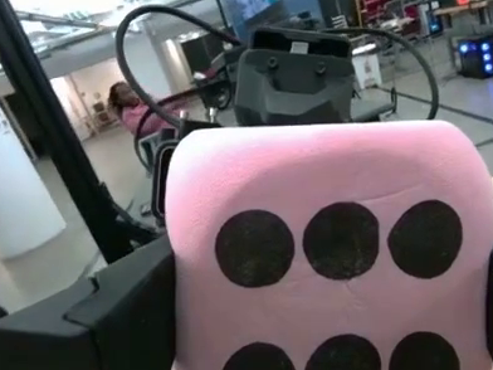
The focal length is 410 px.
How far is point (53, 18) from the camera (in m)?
4.738
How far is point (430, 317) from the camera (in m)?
0.087
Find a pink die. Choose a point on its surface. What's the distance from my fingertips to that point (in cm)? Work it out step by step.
Where the fingertips would meet: at (330, 245), depth ≈ 10.9 cm
Pink die: at (333, 217), depth ≈ 8.5 cm
Ahead = object depth − fingertip depth = 8.5 − 10.9 = -2.4 cm
Right of the fingertips ≈ -0.2 cm
Down from the fingertips ≈ -1.0 cm
Distance = √(ahead² + right² + down²) = √((-2.4)² + (-0.2)² + (-1.0)²) = 2.6 cm
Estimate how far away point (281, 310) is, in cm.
8.5
